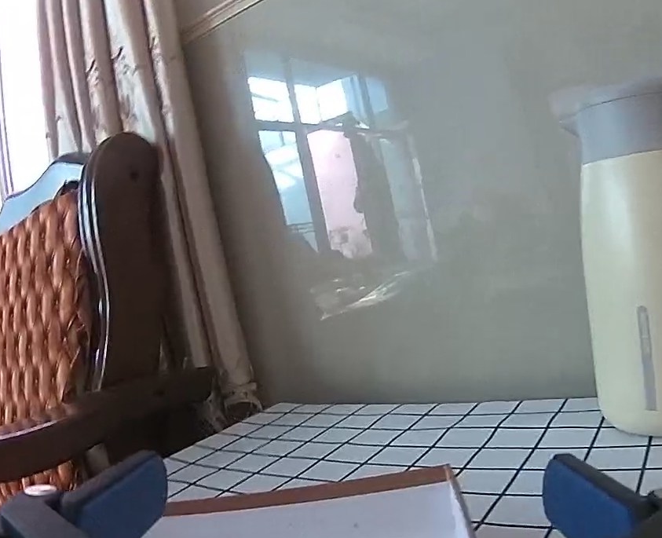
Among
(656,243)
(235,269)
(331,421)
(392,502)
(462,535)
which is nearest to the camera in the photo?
(462,535)

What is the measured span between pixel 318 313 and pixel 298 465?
26.2 centimetres

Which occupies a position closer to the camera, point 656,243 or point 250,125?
point 656,243

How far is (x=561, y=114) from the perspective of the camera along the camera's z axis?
0.539 metres

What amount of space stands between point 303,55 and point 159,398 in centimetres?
46.4

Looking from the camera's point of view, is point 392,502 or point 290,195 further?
point 290,195

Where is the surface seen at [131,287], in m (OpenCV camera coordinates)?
(-0.262, 0.021, 0.741)

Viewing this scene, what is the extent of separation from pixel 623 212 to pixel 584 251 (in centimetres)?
5.4

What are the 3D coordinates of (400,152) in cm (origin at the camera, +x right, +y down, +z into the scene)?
(7.7, -13.2, 65.2)

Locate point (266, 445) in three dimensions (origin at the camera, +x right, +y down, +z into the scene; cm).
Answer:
(-6.8, 18.3, 59.0)

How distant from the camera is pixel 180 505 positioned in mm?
351

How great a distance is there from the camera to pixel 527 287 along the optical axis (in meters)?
0.580

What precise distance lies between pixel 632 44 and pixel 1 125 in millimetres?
1550

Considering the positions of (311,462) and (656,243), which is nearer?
(656,243)

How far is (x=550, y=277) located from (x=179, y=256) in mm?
491

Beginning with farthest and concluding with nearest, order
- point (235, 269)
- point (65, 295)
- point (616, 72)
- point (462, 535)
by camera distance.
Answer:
point (235, 269) > point (65, 295) > point (616, 72) > point (462, 535)

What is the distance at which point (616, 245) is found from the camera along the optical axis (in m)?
0.400

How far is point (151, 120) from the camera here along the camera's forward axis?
31.35 inches

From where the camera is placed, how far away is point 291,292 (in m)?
0.768

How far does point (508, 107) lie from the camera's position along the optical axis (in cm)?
57.2

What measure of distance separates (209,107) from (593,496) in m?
0.803

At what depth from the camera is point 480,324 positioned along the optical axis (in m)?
0.618

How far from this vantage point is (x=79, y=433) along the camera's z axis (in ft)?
1.909
